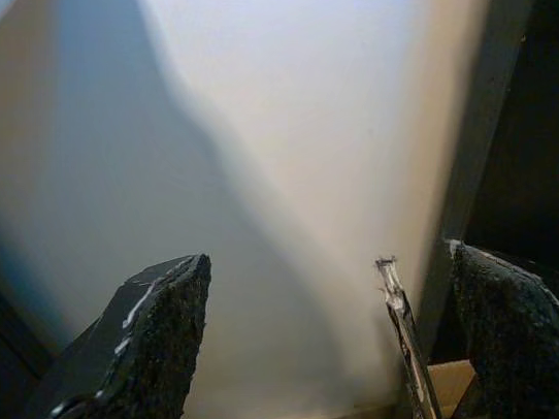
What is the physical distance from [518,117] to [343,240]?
232mm

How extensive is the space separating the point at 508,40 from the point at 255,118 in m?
0.185

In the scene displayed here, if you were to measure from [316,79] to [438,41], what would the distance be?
98 millimetres

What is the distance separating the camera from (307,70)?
32.4cm

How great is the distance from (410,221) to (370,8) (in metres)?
0.224

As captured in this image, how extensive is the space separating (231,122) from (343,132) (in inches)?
3.79

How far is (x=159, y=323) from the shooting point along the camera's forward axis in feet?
0.247

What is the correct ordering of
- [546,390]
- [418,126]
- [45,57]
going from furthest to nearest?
1. [418,126]
2. [45,57]
3. [546,390]

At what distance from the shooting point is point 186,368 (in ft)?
0.308

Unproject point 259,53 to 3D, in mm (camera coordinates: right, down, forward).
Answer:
(-15, -114, 311)

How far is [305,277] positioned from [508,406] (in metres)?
0.406

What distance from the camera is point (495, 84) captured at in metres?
0.261

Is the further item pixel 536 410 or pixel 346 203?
pixel 346 203

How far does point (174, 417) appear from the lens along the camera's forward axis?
0.280 ft

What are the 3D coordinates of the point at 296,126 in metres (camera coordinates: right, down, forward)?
(0.014, -0.069, 0.354)

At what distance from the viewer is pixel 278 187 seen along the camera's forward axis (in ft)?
1.291

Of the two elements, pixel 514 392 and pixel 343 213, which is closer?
pixel 514 392

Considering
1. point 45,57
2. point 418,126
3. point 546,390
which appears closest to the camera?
point 546,390

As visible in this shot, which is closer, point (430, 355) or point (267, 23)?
point (267, 23)

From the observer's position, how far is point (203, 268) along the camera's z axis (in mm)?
103

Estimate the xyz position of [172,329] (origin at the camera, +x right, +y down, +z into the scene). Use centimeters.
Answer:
(-2.1, 2.4, 8.3)

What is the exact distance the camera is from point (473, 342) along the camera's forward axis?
3.69 inches

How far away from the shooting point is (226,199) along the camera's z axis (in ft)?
1.294
